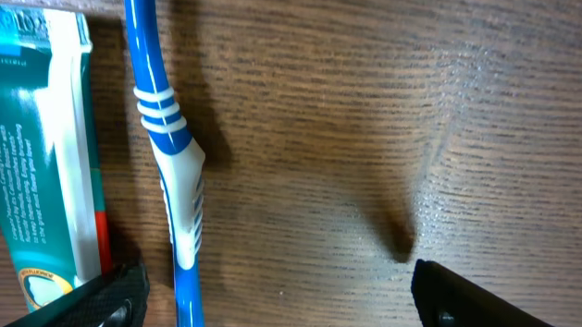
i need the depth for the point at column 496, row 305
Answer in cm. 6.4 centimetres
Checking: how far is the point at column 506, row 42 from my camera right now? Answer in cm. 7.2 centimetres
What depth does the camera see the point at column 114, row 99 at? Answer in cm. 7.3 centimetres
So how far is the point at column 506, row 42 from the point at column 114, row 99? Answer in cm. 9.6 centimetres
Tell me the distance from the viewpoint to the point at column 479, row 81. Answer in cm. 7.6 centimetres
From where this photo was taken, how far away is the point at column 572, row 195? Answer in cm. 9.4 centimetres
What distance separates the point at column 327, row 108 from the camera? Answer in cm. 7.7 centimetres
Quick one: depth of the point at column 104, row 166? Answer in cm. 8.1 centimetres
